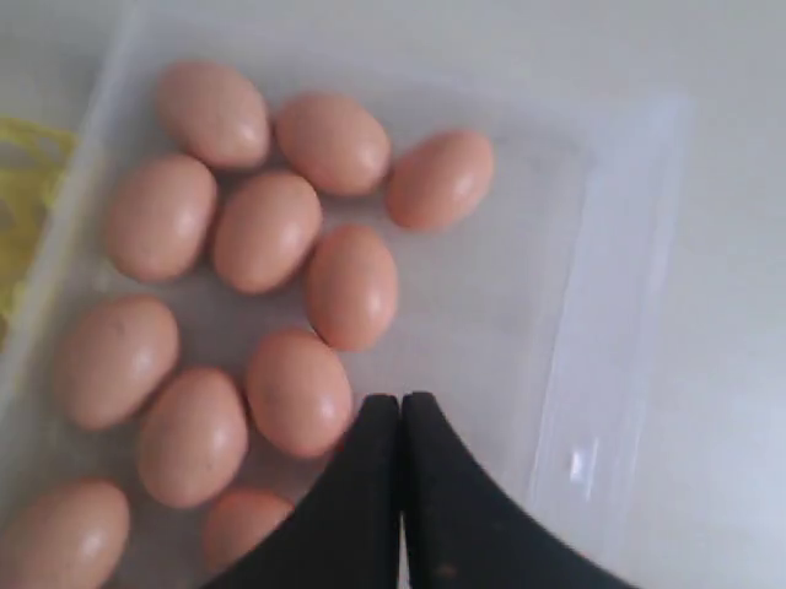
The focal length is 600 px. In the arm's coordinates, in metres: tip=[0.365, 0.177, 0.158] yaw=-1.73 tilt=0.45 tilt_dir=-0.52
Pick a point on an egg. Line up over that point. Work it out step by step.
Egg: pixel (297, 393)
Going straight down, the gripper lands at: (335, 371)
Offset right in the picture ≈ -0.015 m
Offset up in the picture ≈ -0.007 m
Picture right, in the arm's axes = (cos(yaw), sin(yaw)) = (cos(-1.73), sin(-1.73)) = (-0.159, -0.987)
Picture up, in the arm's axes = (-sin(yaw), cos(yaw)) = (0.987, -0.159)
Move = offset right × picture right + offset up × picture up = -0.015 × (-0.159, -0.987) + (-0.007) × (0.987, -0.159) = (-0.005, 0.016) m
Goal = tip + move = (0.365, 0.177) + (-0.005, 0.016) = (0.360, 0.193) m
Length of the move = √((-0.005)² + 0.016²) = 0.017 m
Lined up already (within 0.02 m)? 0.017 < 0.02, so yes
